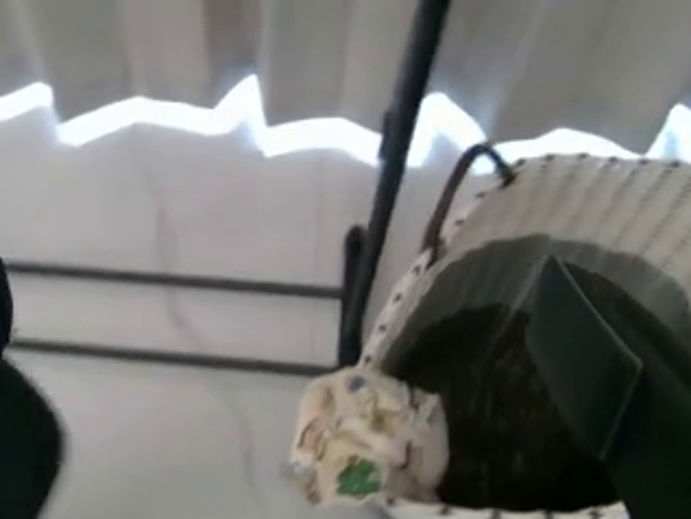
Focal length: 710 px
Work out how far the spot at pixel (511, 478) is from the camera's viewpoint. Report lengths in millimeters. About 1085 mm from the camera.
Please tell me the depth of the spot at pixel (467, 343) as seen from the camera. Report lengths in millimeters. Close to 1090 mm.
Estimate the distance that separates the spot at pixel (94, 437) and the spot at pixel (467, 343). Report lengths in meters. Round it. Looks like 0.58 m.
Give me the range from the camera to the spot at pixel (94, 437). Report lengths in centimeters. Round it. About 103 cm.
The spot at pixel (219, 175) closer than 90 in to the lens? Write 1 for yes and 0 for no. 1
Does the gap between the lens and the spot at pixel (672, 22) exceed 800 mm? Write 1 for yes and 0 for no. 1
